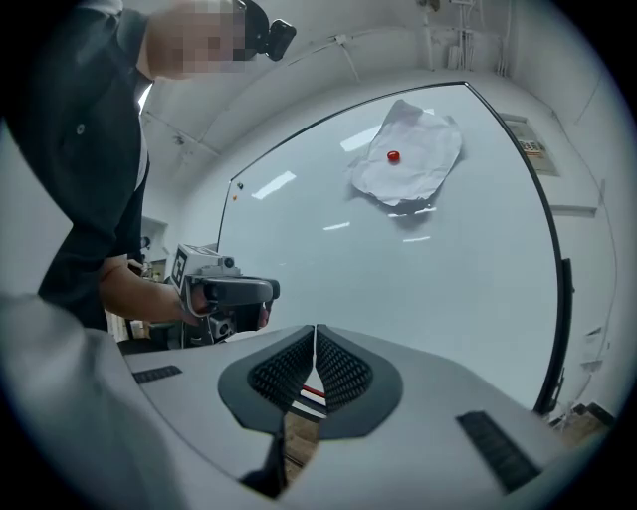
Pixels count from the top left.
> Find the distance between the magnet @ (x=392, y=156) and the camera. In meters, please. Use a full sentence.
The depth of the magnet @ (x=392, y=156) is 0.303 m.
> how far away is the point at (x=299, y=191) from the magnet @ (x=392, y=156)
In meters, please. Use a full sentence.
From the magnet @ (x=392, y=156) to the point at (x=299, y=191) it is 0.287 m.
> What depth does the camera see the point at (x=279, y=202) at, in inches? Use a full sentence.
The z-distance from the camera to the point at (x=279, y=202) is 19.8 in.
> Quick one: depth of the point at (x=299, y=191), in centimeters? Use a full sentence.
From the lens, the point at (x=299, y=191) is about 45.8 cm away.
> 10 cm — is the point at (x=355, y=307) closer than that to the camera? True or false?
false
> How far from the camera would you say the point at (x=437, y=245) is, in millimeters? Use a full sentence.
The distance between the lens and the point at (x=437, y=245) is 242 mm.
